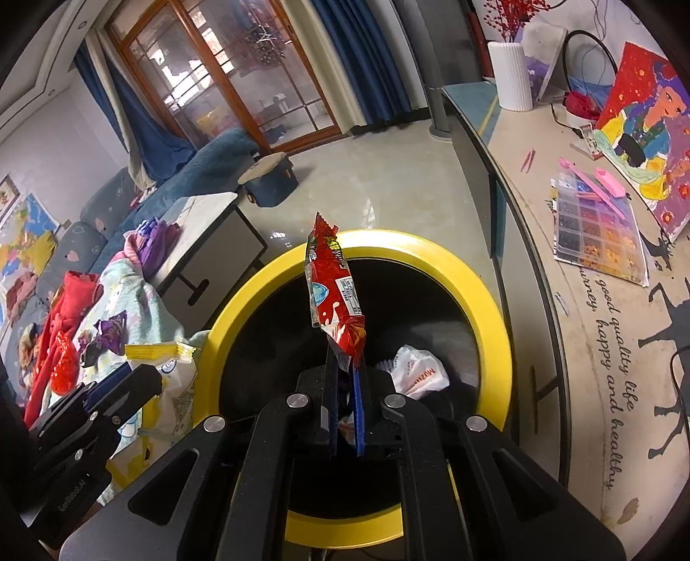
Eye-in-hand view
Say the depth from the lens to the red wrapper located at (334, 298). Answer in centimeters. The depth is 12.6 cm.
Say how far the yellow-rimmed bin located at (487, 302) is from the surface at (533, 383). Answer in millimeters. Estimated: 247 mm.
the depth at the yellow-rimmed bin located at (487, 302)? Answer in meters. 0.160 m or so.
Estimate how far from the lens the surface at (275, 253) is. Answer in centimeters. Approximately 120.7 cm.
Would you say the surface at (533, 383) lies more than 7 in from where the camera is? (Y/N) Y.
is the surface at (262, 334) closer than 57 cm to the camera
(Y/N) Y.
